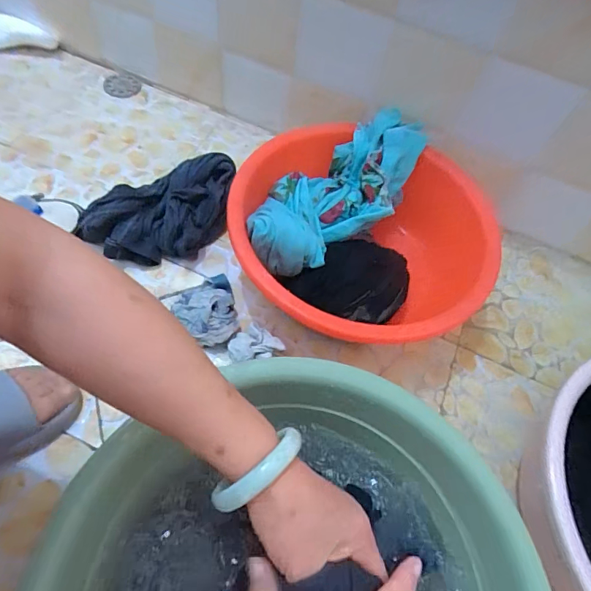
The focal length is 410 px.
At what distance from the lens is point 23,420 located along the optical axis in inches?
19.82

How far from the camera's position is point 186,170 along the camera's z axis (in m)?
0.710

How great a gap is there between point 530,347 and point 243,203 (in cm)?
51.8

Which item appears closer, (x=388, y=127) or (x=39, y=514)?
(x=39, y=514)

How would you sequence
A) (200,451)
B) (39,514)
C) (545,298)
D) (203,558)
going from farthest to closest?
1. (545,298)
2. (39,514)
3. (203,558)
4. (200,451)

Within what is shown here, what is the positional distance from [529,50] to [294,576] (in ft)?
2.776

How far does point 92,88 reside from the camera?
2.611 feet

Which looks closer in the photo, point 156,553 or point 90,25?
point 156,553

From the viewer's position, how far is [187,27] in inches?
26.11

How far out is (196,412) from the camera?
0.271 metres

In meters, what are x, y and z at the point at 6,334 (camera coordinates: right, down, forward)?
(-0.181, 0.024, 0.258)

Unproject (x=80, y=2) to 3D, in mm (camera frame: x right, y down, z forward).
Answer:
(-373, -508, 718)

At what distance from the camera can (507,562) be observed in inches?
15.77

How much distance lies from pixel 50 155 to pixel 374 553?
0.773m

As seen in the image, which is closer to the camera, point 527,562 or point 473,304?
point 527,562

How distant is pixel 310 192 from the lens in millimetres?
651

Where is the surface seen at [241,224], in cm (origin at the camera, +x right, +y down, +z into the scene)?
(-7.6, -9.9, 57.5)

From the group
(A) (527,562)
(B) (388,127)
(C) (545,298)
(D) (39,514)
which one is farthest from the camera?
(C) (545,298)

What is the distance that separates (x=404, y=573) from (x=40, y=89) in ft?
3.031

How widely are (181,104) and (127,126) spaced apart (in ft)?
0.364

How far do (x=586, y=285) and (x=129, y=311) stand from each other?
82.2cm

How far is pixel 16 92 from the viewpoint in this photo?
0.758m

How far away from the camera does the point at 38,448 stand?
519 millimetres
